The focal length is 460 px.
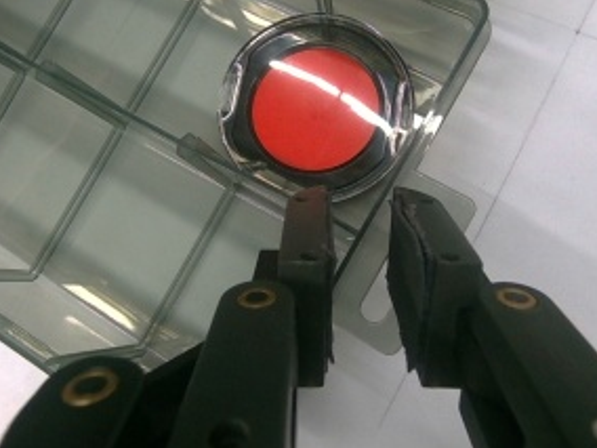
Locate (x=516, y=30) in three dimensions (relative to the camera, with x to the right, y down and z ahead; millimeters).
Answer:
(70, -63, 143)

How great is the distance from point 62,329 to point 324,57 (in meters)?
0.124

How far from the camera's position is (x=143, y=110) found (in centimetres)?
16.3

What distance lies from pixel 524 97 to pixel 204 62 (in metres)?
0.108

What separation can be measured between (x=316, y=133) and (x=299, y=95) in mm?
13

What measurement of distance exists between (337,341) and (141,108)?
0.105m

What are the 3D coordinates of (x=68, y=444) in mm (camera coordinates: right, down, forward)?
(-25, 24, 51)

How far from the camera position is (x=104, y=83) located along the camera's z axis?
6.65 inches

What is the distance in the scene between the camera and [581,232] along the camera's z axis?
129mm

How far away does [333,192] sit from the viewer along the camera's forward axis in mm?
124

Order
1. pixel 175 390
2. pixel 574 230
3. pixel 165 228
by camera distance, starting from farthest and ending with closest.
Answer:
pixel 165 228, pixel 574 230, pixel 175 390

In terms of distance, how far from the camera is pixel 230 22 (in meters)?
0.162

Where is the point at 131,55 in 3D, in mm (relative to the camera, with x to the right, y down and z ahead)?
(-61, -62, 169)

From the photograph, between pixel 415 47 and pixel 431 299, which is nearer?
pixel 431 299

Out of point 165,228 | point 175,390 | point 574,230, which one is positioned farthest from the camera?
point 165,228

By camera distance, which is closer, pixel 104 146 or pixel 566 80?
pixel 566 80

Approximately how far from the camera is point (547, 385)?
0.053 meters

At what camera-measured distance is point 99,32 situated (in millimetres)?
173

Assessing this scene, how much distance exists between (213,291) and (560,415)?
0.113 m

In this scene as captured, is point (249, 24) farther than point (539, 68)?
Yes

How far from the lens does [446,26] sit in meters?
0.146

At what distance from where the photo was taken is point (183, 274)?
0.150 metres

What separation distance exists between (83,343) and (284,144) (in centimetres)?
9.4
